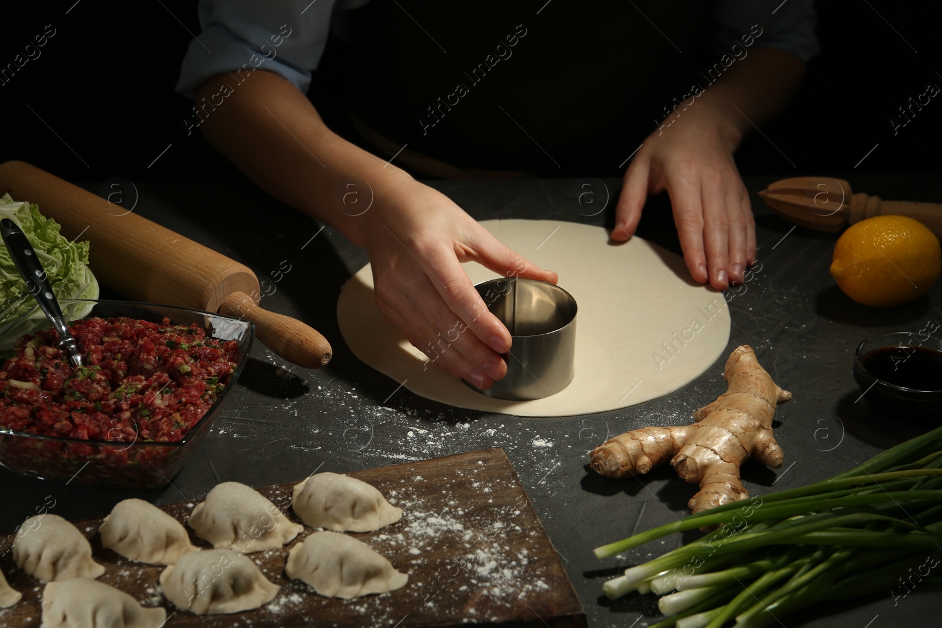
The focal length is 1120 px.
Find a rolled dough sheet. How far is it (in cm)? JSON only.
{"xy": [612, 321], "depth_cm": 93.0}
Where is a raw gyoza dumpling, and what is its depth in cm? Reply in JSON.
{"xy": [342, 567], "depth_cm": 65.7}
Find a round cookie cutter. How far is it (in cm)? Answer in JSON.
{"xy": [532, 336], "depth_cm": 80.3}
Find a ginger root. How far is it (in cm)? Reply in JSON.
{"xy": [709, 437], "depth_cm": 74.8}
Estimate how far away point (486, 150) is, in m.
1.20
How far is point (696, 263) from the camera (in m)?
0.98
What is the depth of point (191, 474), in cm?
76.3
